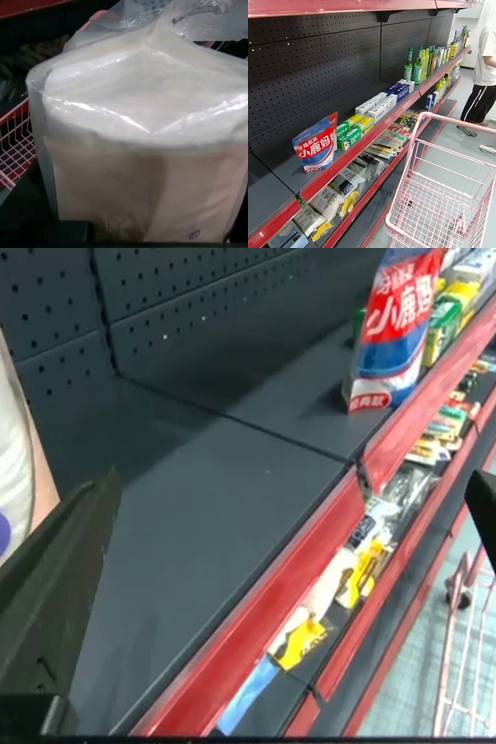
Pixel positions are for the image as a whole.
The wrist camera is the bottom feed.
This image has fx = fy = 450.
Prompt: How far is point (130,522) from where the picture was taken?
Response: Approx. 0.338 meters

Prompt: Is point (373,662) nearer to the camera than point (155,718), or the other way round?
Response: Point (155,718)

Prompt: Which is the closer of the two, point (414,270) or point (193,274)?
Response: Point (414,270)

